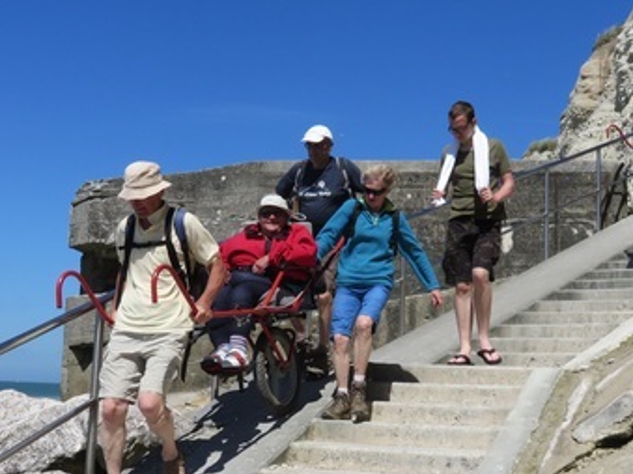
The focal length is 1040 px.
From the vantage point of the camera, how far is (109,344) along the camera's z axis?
526cm

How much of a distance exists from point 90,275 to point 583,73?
1931 centimetres

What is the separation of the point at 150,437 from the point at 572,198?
245 inches

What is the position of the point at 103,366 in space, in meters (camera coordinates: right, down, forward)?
(-1.06, 0.65, 5.19)

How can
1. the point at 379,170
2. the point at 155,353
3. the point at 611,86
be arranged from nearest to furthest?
the point at 155,353, the point at 379,170, the point at 611,86

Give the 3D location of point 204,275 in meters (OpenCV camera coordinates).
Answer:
(-0.60, 0.21, 5.60)

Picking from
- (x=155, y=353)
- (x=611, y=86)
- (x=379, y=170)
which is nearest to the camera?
(x=155, y=353)

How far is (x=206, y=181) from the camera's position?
11340 millimetres

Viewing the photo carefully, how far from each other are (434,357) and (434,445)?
62.2 inches

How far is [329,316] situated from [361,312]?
2.49 feet

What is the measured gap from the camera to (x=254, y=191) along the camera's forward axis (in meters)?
11.1

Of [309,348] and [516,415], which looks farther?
[309,348]

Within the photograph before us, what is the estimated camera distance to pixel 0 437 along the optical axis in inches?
337

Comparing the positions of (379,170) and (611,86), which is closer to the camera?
(379,170)

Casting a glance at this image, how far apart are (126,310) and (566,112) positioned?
78.0 ft

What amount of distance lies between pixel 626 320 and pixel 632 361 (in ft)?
6.68

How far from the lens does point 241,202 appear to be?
11.2 m

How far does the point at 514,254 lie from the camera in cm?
1070

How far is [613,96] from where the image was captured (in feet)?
82.5

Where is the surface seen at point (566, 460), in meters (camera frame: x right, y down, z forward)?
(1.12, 1.00, 4.64)

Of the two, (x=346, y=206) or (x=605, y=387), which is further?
(x=346, y=206)

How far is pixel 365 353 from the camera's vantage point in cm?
587

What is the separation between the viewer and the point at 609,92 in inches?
1005
